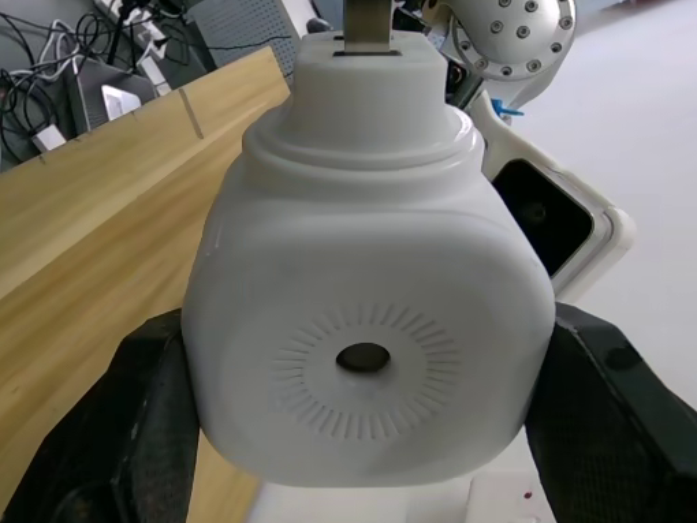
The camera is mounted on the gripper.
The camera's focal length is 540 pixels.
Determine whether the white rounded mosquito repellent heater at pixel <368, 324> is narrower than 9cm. yes
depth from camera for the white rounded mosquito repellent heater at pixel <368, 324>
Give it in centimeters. 8.0
